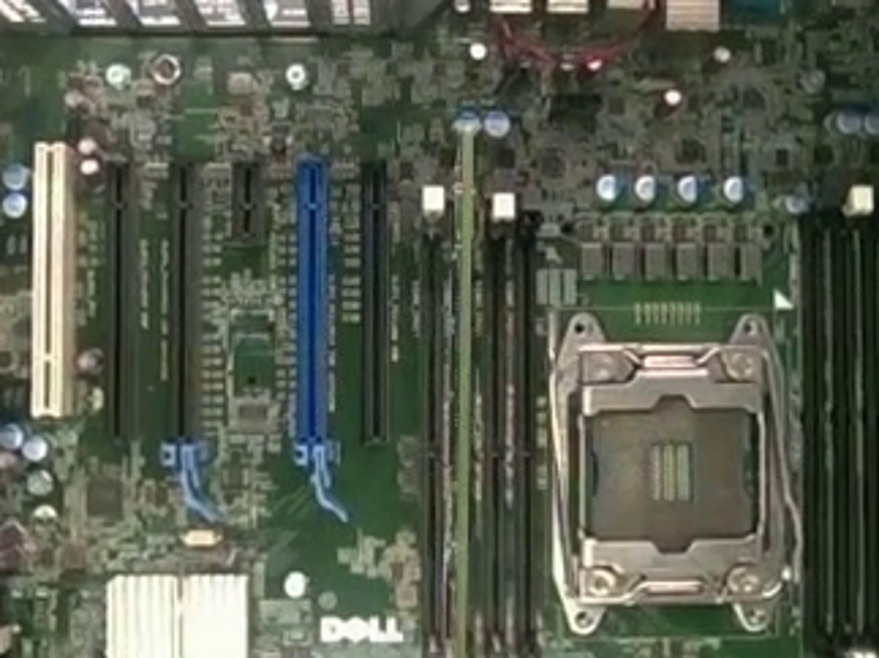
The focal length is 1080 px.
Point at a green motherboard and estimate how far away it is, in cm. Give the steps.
Position in the image: (295, 284)
Endpoints: (0, 428), (819, 412)
Apparent size = √((819 − 0)² + (428 − 412)²) = 819 px
Physical size ≈ 26.3 cm
Depth = focal length × physical size ÷ apparent size = 1080 × 26.3 ÷ 819 = 34.7 cm
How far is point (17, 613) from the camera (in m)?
0.343
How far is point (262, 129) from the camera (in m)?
0.351
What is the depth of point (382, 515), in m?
0.347
